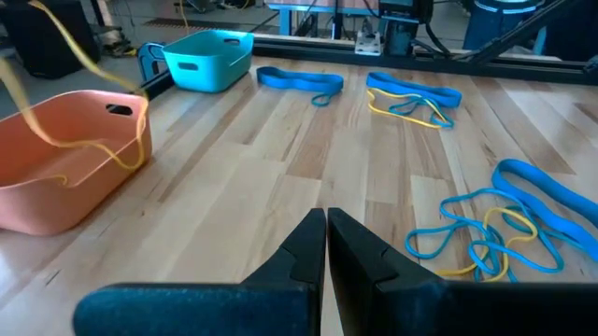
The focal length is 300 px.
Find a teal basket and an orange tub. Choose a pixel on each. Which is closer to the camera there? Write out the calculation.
Teal basket: at (193, 59), depth ≈ 42.7 cm
Orange tub: at (44, 204), depth ≈ 21.4 cm
Comparison: 21.4 < 42.7
Answer: orange tub
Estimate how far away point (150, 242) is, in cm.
23.5
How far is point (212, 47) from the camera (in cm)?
55.4
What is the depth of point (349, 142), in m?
0.361
